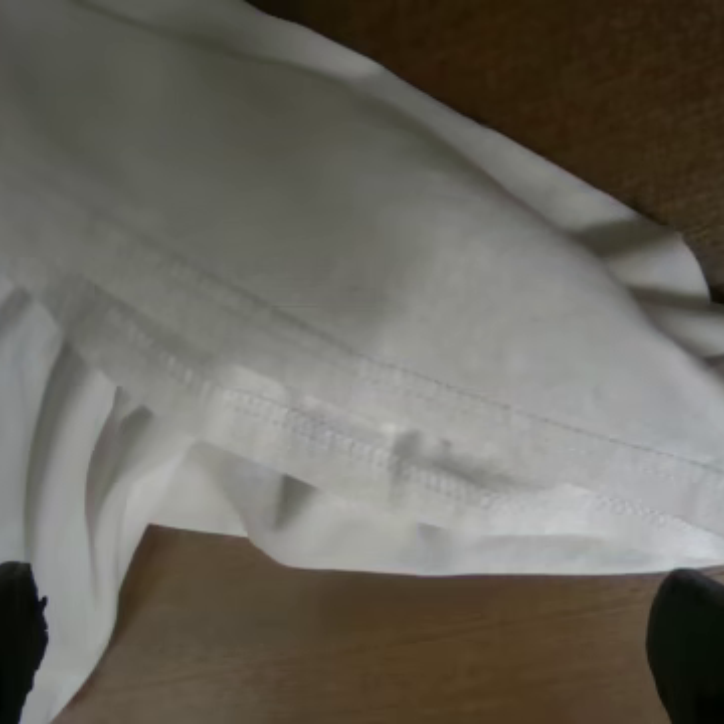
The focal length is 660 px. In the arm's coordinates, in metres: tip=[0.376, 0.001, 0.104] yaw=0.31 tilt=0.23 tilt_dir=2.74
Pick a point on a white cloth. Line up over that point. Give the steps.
White cloth: at (326, 338)
Where the gripper would land: (404, 405)
Error right in the image ~ -0.021 m
Error up in the image ~ 0.017 m
Image right, in the arm's axes = (cos(yaw), sin(yaw)) = (cos(0.31), sin(0.31)) = (0.952, 0.305)
Image up, in the arm's axes = (-sin(yaw), cos(yaw)) = (-0.305, 0.952)
Move = error right * image right + error up * image up = -0.021 * (0.952, 0.305) + 0.017 * (-0.305, 0.952) = (-0.025, 0.010) m
Goal = tip + move = (0.376, 0.001) + (-0.025, 0.010) = (0.351, 0.011) m
Length of the move = sqrt((-0.025)**2 + 0.010**2) = 0.027 m
Lined up before moving (within 0.02 m)? 0.027 >= 0.02, so no
